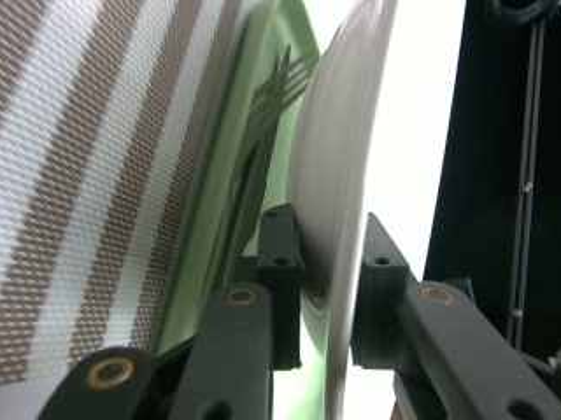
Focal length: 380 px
What's the camera depth reading for the spot at (367, 324) (cm)? -> Approx. 7.7 centimeters.
Can you measure the spot at (211, 137) to the spot at (214, 335) (cm)? -> Approx. 10.2 centimeters.
distance from camera to the spot at (174, 308) (cm)? -> Approx. 13.2 centimeters.
Quick check: how far is the spot at (367, 324) from the spot at (7, 62) (cm)? -> Approx. 8.8 centimeters.
In this picture, how far from the camera is the spot at (211, 137) (cm)? -> Approx. 15.0 centimeters.
